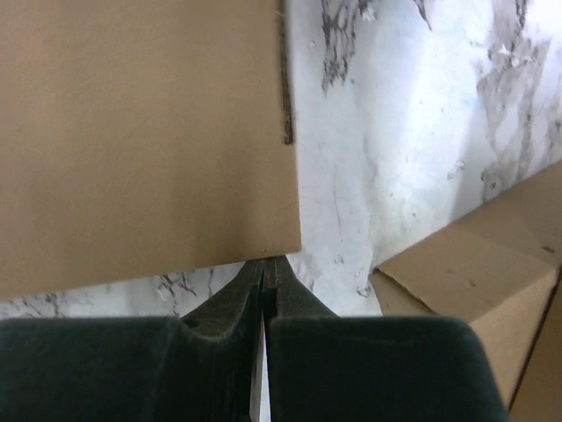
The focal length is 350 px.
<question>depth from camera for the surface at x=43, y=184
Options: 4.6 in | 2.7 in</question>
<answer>4.6 in</answer>
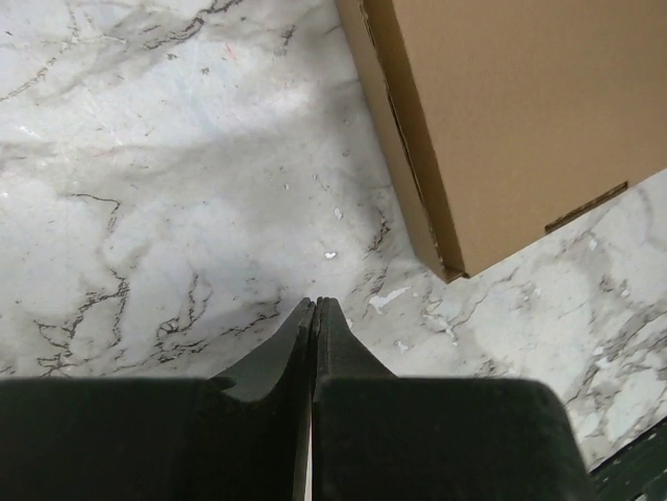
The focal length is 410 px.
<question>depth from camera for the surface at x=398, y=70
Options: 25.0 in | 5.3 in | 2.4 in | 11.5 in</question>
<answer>5.3 in</answer>
